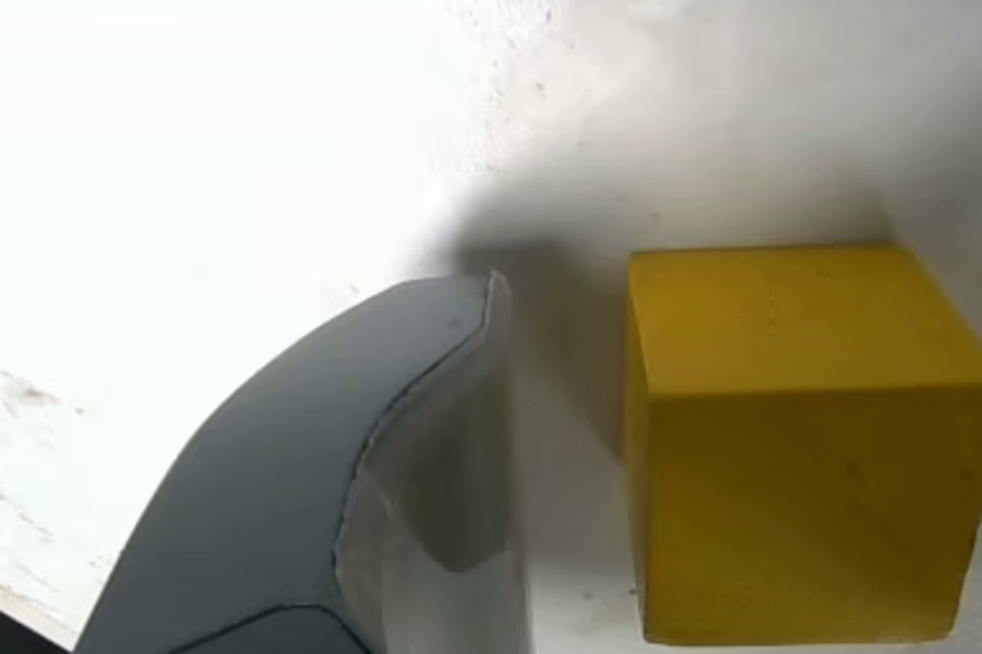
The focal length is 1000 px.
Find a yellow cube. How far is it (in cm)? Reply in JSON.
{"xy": [806, 442], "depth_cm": 11.5}
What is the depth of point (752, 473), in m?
0.12
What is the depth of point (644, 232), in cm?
14.5
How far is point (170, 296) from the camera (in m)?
0.15
